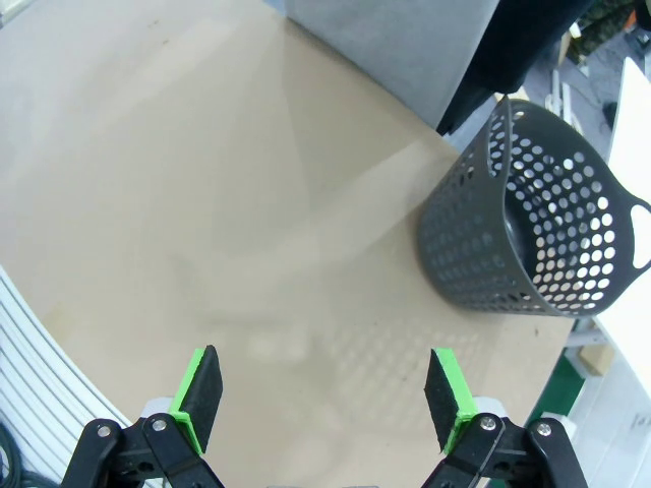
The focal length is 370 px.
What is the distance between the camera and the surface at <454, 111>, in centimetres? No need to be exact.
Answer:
56cm
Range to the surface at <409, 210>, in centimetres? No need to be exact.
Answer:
50cm
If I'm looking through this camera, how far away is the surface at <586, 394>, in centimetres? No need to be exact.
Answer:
129cm
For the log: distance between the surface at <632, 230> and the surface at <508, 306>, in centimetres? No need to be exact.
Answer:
20cm
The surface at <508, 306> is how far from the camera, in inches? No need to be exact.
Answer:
14in
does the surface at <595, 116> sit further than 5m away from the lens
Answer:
No
